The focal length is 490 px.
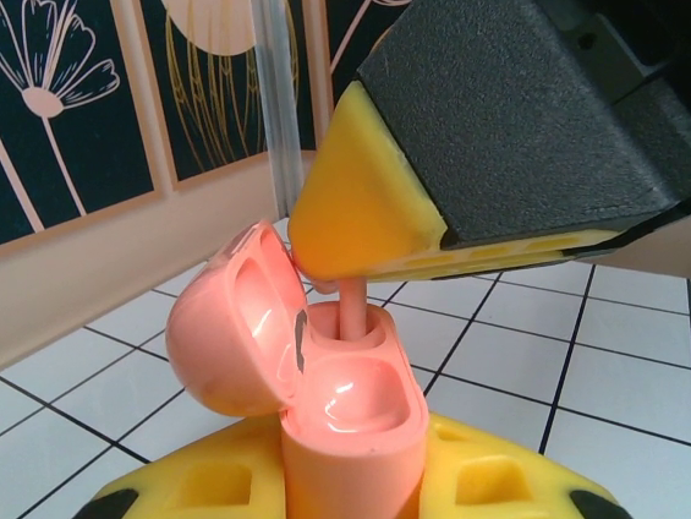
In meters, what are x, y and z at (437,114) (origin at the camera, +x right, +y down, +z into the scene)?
(0.016, -0.025, 0.084)

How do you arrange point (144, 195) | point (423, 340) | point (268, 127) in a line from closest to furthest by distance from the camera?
point (423, 340) → point (144, 195) → point (268, 127)

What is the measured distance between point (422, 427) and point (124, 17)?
0.683 meters

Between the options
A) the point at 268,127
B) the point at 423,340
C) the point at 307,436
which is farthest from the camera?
the point at 268,127

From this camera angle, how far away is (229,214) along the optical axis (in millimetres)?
805

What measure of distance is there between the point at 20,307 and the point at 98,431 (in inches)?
9.03

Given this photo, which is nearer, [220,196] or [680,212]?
[680,212]

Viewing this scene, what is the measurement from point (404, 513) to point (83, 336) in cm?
57.0

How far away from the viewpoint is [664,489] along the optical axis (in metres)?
0.320

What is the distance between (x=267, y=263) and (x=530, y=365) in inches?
16.33

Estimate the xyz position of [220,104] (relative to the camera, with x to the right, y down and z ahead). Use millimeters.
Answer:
(-195, -242, 752)

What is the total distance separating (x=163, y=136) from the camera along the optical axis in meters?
0.670

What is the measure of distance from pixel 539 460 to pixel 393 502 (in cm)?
2.3

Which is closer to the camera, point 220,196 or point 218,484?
point 218,484

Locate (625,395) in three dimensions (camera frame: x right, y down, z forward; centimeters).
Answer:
(23.2, 11.3, 40.1)

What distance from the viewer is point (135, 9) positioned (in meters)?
0.604

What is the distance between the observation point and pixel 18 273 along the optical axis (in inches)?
20.94

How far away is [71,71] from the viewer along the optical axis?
1.800 feet

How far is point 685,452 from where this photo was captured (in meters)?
0.345

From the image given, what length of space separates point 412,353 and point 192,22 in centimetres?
55.3

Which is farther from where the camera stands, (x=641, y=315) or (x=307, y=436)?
(x=641, y=315)

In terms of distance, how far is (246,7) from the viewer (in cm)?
76.6

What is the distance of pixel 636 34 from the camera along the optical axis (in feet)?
0.278
